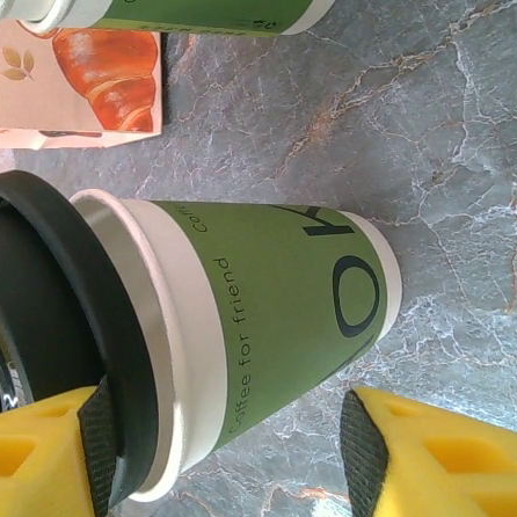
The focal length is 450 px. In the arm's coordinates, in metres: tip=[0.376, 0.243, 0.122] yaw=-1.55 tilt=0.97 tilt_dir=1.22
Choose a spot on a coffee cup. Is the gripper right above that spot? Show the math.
Coffee cup: pixel (282, 311)
Where the gripper would land: (474, 313)
Gap right in the image ≈ -0.014 m
Gap up in the image ≈ 0.012 m
Image right, in the arm's axes = (cos(yaw), sin(yaw)) = (cos(-1.55), sin(-1.55)) = (0.021, -1.000)
Image up, in the arm's axes = (-sin(yaw), cos(yaw)) = (1.000, 0.021)
Move = gap right × image right + gap up × image up = -0.014 × (0.021, -1.000) + 0.012 × (1.000, 0.021) = (0.012, 0.014) m
Goal = tip + move = (0.376, 0.243) + (0.012, 0.014) = (0.388, 0.257) m
Length of the move = √(0.012² + 0.014²) = 0.018 m
Lined up (within 0.02 m)? 0.018 < 0.02, so yes
